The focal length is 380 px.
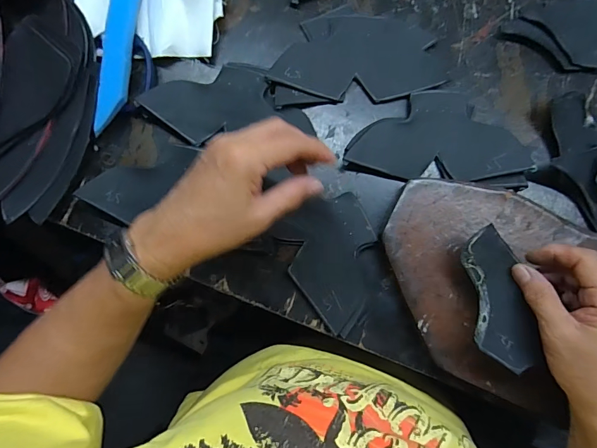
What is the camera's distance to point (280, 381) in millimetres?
290

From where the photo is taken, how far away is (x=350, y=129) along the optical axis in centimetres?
39.2

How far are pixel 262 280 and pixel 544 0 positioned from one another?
1.376 ft

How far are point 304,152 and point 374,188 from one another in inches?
4.97

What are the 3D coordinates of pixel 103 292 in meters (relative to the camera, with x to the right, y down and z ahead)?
(-0.139, 0.049, 0.273)

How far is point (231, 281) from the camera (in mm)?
373

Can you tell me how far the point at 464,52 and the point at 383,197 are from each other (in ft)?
0.592

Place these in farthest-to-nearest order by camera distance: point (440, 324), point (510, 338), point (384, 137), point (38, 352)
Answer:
point (384, 137) → point (440, 324) → point (510, 338) → point (38, 352)

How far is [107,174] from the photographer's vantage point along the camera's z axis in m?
0.377

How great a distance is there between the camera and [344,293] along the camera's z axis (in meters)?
0.363

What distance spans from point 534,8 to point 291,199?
35.1 centimetres

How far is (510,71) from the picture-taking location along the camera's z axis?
1.311ft

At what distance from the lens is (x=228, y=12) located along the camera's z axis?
0.411m

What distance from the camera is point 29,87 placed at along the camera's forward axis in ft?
1.243

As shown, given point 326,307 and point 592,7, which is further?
point 592,7

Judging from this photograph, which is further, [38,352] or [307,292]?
[307,292]

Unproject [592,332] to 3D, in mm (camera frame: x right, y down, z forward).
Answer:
(208, 77, 271)

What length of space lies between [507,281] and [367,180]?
0.507ft

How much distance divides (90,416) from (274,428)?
0.158 metres

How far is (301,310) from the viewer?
36.9 centimetres

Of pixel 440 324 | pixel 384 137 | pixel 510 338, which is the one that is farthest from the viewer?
pixel 384 137

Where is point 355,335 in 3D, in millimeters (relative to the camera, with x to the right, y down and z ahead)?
(54, 105, 364)

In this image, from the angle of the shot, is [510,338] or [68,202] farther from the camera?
[68,202]
